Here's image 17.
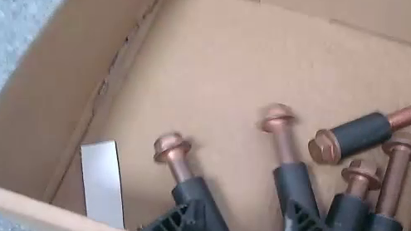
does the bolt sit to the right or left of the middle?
Right
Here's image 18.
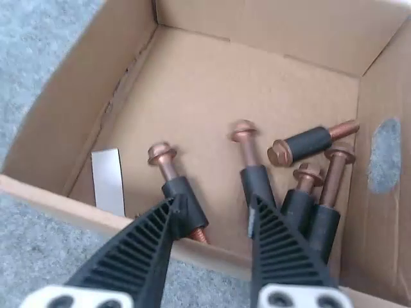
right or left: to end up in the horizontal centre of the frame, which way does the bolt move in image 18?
Left
